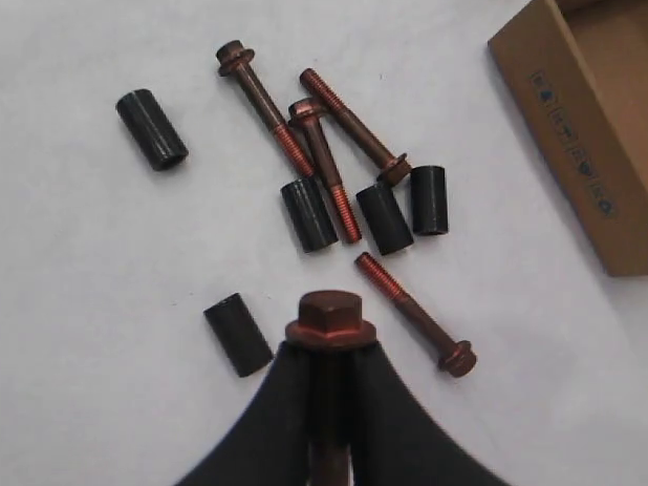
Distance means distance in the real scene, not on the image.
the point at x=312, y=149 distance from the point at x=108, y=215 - 0.098 meters
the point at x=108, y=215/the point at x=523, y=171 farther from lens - The point at x=523, y=171
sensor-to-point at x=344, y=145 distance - 0.262 meters
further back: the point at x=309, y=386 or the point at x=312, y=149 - The point at x=312, y=149
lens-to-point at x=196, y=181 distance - 0.244 meters
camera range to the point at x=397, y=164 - 0.252 meters
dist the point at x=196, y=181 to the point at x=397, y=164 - 0.098 meters
